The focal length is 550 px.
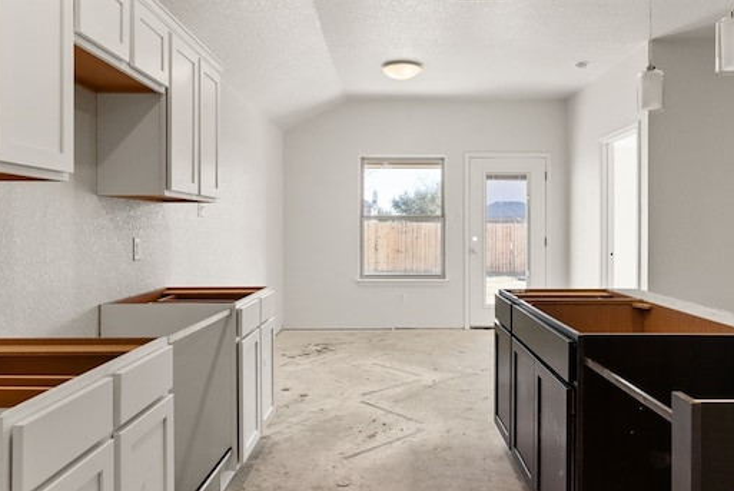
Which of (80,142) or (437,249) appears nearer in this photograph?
(80,142)

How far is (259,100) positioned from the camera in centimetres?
501

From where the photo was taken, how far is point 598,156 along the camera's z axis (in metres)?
5.09

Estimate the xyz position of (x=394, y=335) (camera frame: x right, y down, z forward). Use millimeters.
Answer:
(308, 989, 6069)

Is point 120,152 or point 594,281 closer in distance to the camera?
point 120,152

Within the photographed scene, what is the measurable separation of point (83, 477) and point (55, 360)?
1.75 ft

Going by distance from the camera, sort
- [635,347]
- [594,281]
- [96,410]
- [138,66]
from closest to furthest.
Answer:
[96,410] → [635,347] → [138,66] → [594,281]

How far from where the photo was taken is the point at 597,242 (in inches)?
206

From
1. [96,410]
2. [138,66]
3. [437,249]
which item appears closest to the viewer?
[96,410]

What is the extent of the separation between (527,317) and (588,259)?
3378mm

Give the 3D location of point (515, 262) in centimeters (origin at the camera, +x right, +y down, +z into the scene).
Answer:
(174, 20, 631)

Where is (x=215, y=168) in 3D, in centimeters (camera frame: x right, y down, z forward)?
(-84, -43, 312)

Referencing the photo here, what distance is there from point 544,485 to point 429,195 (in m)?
4.50

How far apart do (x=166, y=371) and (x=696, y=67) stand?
164 inches

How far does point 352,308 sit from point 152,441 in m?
4.71

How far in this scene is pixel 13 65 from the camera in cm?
141

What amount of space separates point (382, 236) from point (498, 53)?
2693 mm

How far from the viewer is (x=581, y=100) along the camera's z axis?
5566 millimetres

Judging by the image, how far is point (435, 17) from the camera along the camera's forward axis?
361cm

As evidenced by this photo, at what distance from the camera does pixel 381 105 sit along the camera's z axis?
6314 mm

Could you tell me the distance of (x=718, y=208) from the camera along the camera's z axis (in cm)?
400

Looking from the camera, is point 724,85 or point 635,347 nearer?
point 635,347

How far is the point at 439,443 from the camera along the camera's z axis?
3.16 m
